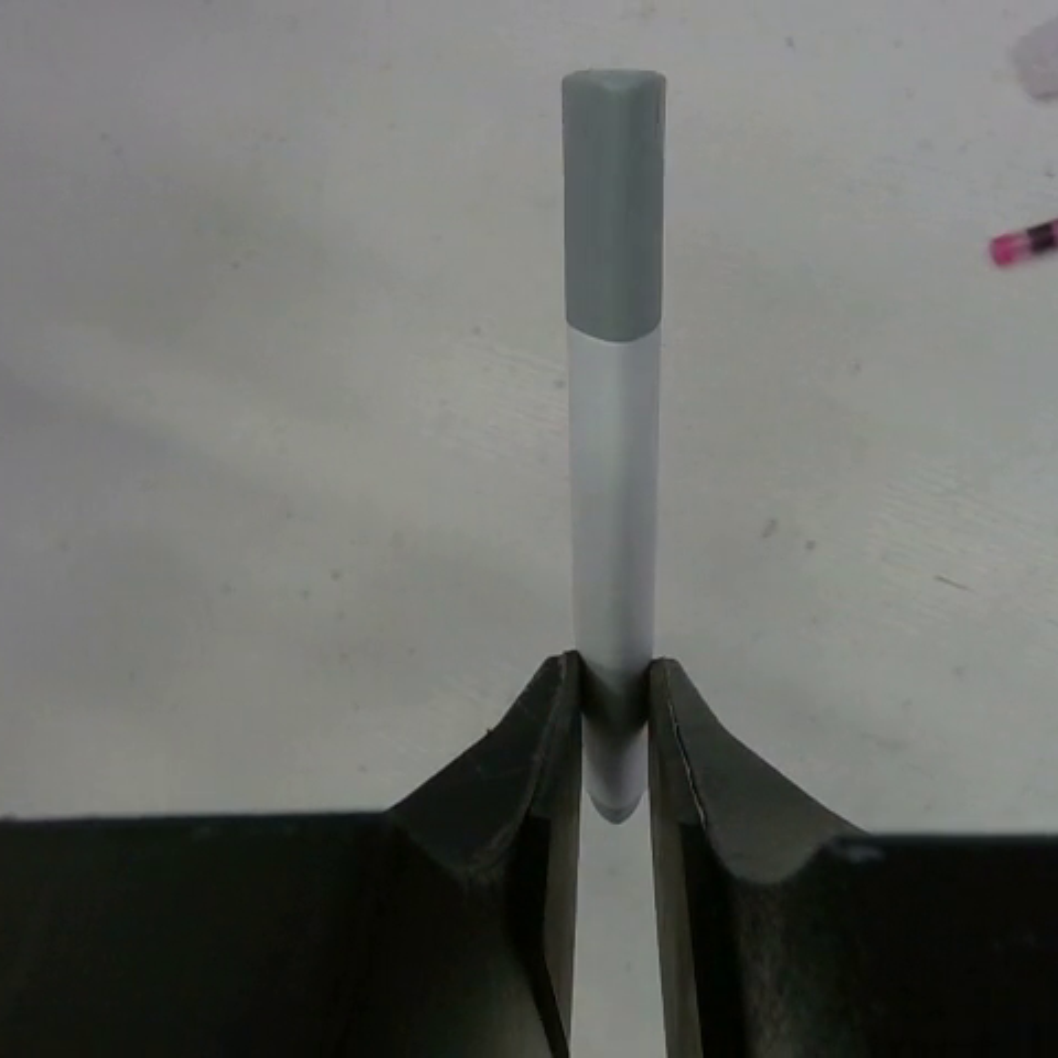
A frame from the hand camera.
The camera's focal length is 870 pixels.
How wide is the grey cap from the gripper's point of view? Measure in cm.
1.2 cm.
How far does the grey cap extend at its longest? Measure in cm.
3.0 cm.
How far back from the lens is the grey cap? Measure in cm.
9.6 cm.
